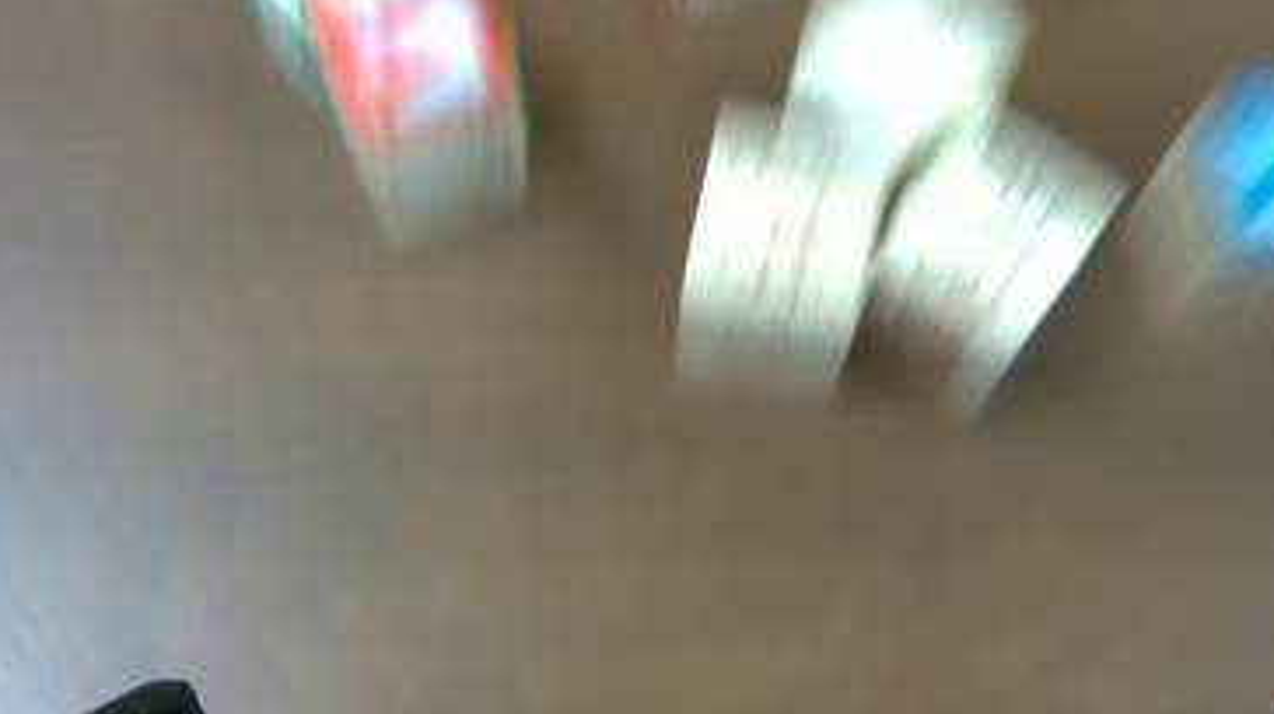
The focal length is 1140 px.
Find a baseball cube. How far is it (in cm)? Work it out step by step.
Location: (404, 22)
Edges: (338, 114), (513, 64)
Apparent size = sqrt((513 - 338)^2 + (114 - 64)^2) = 182 px
Real size: about 3.2 cm
Depth = focal length * real size / apparent size = 1140 * 3.2 / 182 = 20.0 cm
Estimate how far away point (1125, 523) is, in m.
0.199
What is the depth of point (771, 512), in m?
0.195
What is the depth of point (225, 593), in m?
0.182
